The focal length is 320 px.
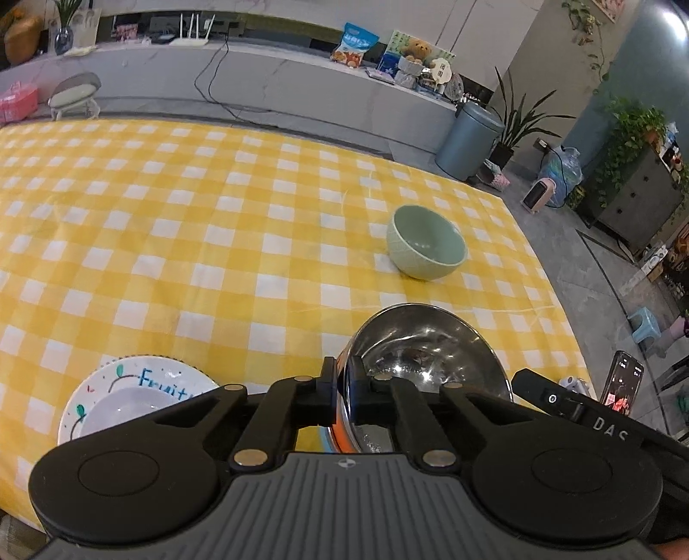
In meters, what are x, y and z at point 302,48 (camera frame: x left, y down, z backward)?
(0.223, -1.280, -1.369)

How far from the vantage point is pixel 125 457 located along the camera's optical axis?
0.165 ft

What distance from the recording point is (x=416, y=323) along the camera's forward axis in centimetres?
18.8

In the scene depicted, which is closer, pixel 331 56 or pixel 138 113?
pixel 138 113

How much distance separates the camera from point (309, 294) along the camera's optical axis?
0.301m

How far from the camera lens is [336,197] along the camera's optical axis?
0.412 m

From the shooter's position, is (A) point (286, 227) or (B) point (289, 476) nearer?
(B) point (289, 476)

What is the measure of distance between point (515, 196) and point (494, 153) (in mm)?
296

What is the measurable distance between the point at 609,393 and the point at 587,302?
141.2cm

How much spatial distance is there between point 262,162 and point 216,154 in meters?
0.066

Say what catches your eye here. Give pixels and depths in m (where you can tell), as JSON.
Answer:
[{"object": "bin", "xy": [467, 142], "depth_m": 1.416}, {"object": "shiny steel bowl", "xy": [424, 358], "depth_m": 0.188}, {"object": "pale green bowl", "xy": [426, 248]}, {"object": "white plate", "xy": [129, 396], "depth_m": 0.175}, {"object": "yellow checked tablecloth", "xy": [172, 216], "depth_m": 0.307}]

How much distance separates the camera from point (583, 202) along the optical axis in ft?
6.771

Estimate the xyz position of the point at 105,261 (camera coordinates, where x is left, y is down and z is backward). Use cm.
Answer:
(23.0, -2.4, -24.6)

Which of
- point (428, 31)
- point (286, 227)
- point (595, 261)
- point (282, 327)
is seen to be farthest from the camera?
point (595, 261)

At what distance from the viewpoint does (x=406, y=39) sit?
52.04 inches

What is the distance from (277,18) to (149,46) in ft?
2.202

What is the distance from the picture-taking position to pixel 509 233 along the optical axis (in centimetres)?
51.9

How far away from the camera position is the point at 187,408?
77mm
